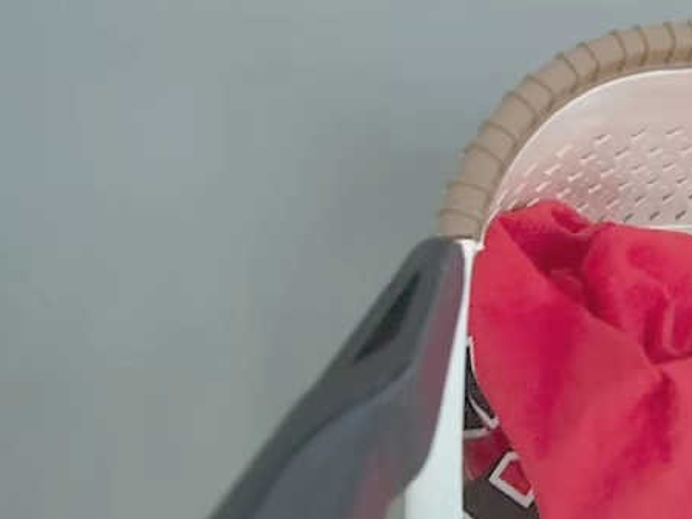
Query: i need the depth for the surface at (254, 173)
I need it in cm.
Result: 30.4
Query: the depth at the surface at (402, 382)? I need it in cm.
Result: 8.5
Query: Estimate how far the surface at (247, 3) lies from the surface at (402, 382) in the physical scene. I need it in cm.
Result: 25.9
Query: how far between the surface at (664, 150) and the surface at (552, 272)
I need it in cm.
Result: 5.2
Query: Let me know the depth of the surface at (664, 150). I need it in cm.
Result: 21.7
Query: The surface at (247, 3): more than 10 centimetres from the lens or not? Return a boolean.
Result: true
